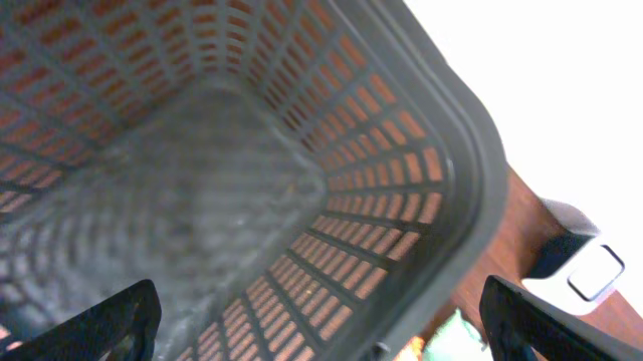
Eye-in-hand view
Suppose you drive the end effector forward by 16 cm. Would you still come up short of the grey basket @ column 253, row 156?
yes
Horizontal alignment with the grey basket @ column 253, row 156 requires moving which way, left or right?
left
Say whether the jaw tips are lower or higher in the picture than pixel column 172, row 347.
higher
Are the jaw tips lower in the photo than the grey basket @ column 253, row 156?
yes
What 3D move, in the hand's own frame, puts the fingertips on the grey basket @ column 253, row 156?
left by 9.0 cm, then down by 8.5 cm, then forward by 32.3 cm
